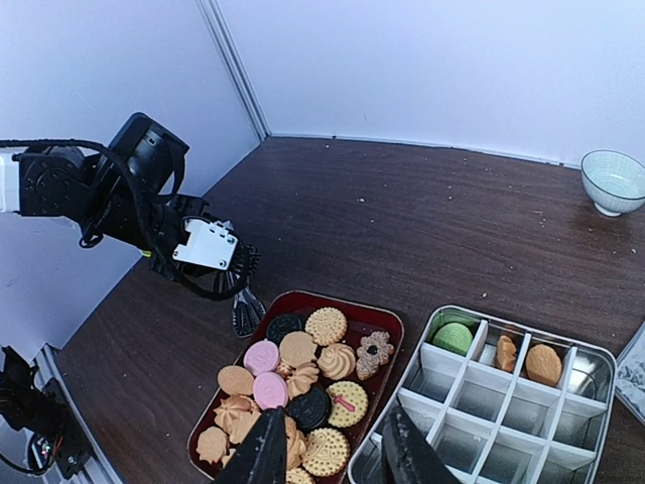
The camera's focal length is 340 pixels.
Input: sideways move needed to align with the red tray at <366, 320>? Give it in mm.
Output: Roughly 40 millimetres right.
Input: how far should the hand go to the side and up or down to be in front of the metal tray at <500, 428>
Give it in mm.
Output: 130 millimetres right and 129 millimetres down should do it.
Input: Robot self-check: advance 500 millimetres in gripper direction; still short of the nut-flecked cookie at <326, 325>?
Output: no
Input: Teleop check — nudging the hand 30 millimetres forward, would it still be short of the metal tray at <500, 428>?
Output: yes
Input: How far forward of the tool tip is the red tray at <366, 320>, along the tool axis? Give it in mm.
Output: Close to 241 millimetres.
Input: My fingers vs the nut-flecked cookie at <326, 325>: how far apart, left to right? Give it in mm.
Output: Estimate: 4 millimetres left.
